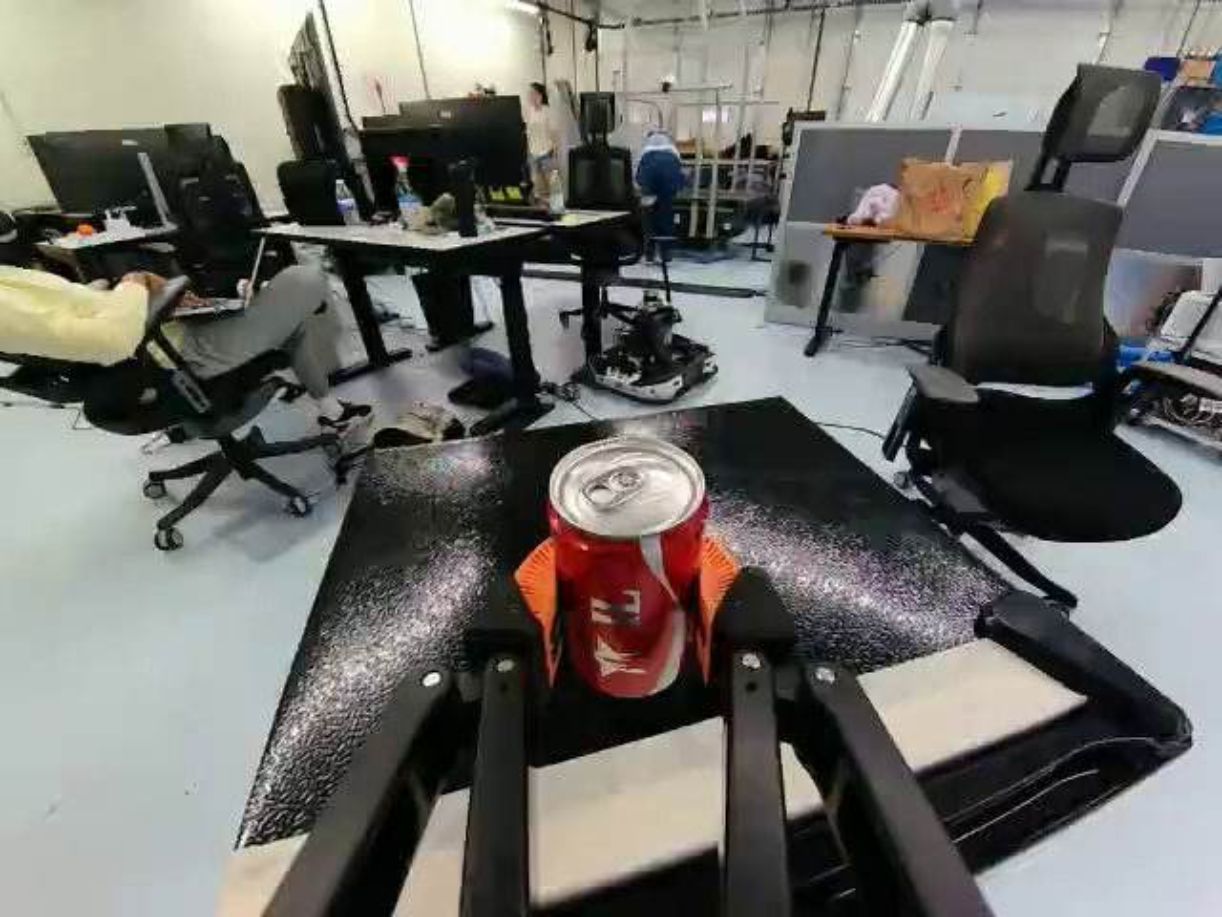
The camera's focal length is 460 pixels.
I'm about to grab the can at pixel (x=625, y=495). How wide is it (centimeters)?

5.2cm

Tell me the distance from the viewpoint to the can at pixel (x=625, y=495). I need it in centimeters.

16.1cm

